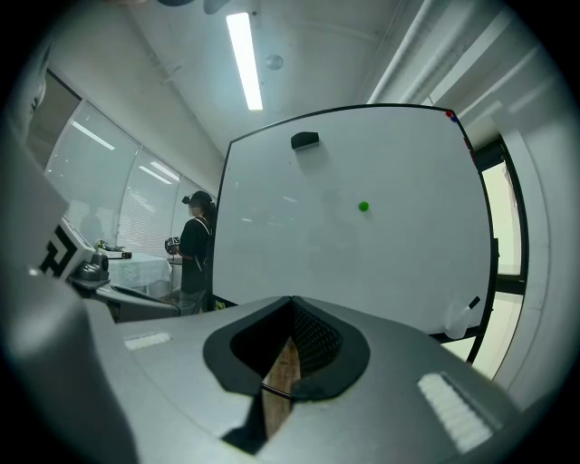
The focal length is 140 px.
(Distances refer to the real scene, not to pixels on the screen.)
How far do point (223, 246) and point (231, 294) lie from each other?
243 mm

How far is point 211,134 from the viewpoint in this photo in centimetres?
254.1

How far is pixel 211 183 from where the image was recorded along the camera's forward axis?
3.345 meters

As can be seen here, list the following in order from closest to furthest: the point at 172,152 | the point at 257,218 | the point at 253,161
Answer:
the point at 257,218 < the point at 253,161 < the point at 172,152

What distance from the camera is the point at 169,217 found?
2180 mm

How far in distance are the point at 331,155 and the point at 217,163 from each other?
406.9cm

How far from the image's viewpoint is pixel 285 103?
6.014 feet

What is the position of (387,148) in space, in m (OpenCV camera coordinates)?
(0.348, -0.297, 0.393)

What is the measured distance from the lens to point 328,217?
456mm

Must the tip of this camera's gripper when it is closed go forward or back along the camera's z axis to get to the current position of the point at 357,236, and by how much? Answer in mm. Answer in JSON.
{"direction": "forward", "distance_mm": 304}

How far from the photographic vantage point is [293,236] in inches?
19.61

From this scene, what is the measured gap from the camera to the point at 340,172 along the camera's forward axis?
455mm

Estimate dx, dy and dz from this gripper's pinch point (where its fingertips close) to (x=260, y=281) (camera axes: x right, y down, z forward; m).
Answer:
(-0.120, 0.157, 0.425)

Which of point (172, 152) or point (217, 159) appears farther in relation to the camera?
point (217, 159)

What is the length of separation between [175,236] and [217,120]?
2551mm

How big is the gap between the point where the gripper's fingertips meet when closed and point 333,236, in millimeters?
367

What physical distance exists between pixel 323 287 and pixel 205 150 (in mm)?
3909

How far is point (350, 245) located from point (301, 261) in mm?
175

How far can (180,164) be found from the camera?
2.180 metres

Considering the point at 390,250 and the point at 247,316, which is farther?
the point at 390,250

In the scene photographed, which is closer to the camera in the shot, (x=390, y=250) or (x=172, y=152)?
(x=390, y=250)

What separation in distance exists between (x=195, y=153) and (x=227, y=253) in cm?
323.0

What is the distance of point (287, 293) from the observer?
47.9 centimetres

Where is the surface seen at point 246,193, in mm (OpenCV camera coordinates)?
(-215, -173, 618)

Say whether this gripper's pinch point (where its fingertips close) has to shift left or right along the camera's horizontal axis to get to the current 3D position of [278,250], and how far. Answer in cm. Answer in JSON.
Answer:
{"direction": "left", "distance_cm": 4.2}

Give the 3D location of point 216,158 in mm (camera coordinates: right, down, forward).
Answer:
(-2112, -2014, 3294)

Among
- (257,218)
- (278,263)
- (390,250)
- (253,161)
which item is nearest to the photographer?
(390,250)
